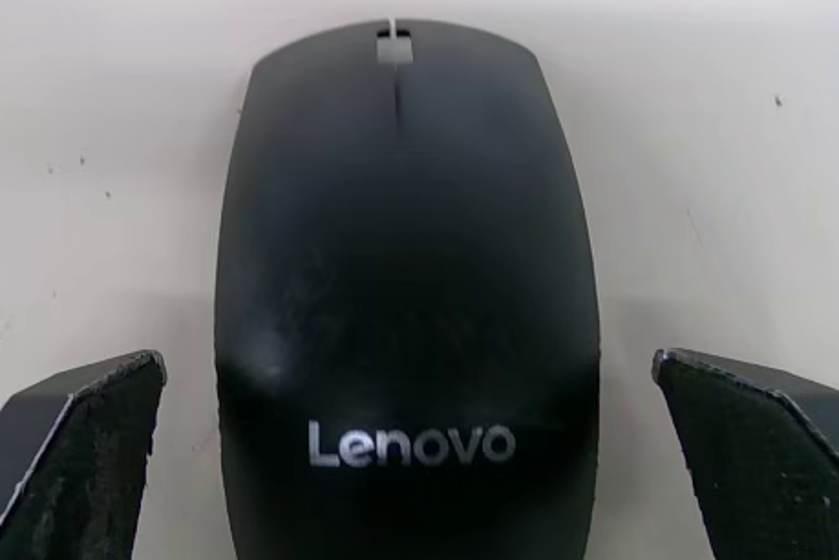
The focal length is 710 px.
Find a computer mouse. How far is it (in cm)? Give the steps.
Position in the image: (408, 299)
Edge pixels: (214, 340), (598, 340)
Size in pixels = 598 - 214 = 384 px
Real size: about 5.2 cm
Depth = focal length * real size / size in pixels = 710 * 5.2 / 384 = 9.6 cm
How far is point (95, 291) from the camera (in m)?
0.119
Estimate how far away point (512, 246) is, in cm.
9.6
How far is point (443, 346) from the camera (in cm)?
8.9
